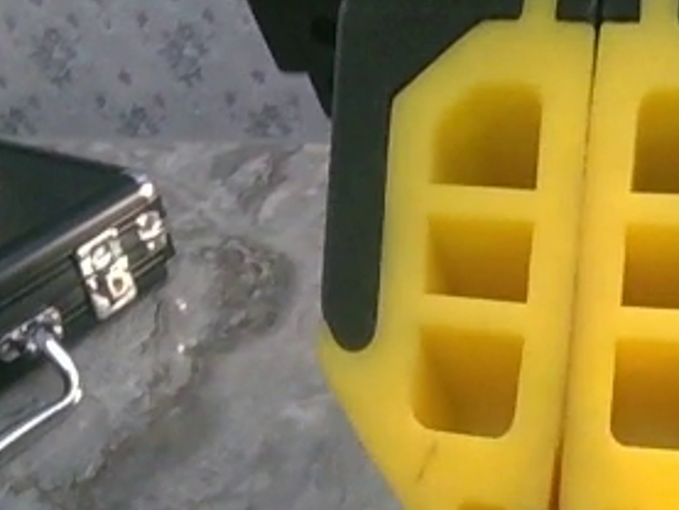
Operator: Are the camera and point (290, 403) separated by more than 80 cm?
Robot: nope
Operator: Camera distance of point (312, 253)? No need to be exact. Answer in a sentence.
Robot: The depth is 55 cm.
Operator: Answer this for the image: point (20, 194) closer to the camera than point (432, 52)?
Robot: nope
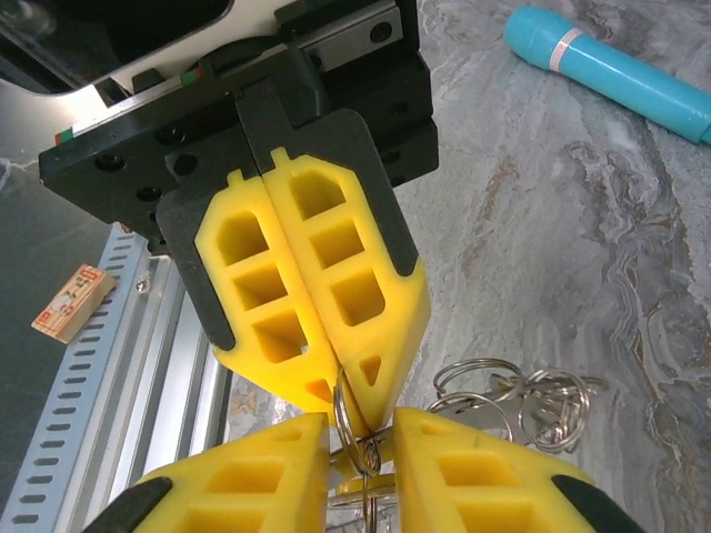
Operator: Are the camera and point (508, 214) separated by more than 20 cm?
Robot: yep
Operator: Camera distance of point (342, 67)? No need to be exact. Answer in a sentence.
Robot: The depth is 12 cm.
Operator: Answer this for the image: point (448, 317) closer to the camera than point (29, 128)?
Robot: yep
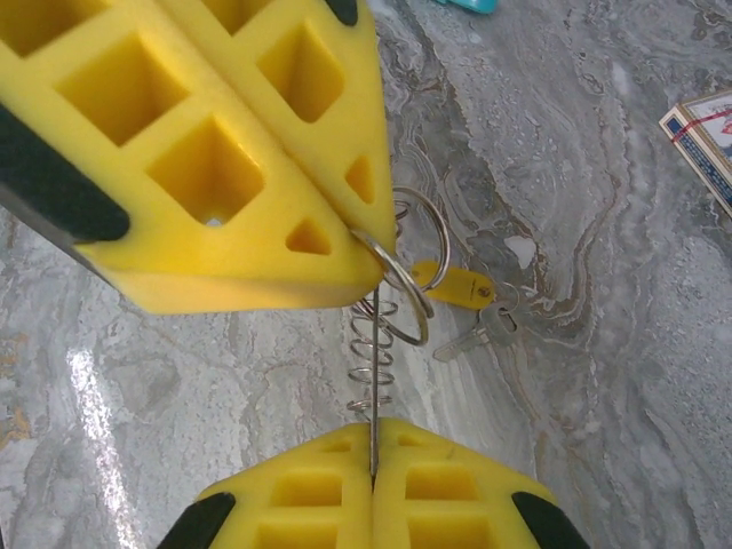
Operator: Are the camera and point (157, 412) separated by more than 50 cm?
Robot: nope
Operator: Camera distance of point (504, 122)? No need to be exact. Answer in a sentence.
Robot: The depth is 31 cm.
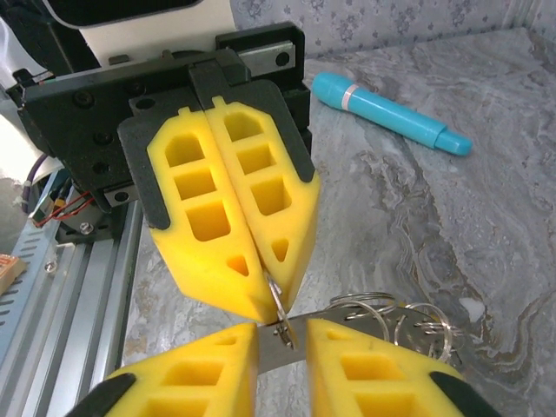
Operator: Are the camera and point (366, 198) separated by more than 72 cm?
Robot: nope
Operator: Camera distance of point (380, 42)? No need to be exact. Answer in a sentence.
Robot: The depth is 68 cm.
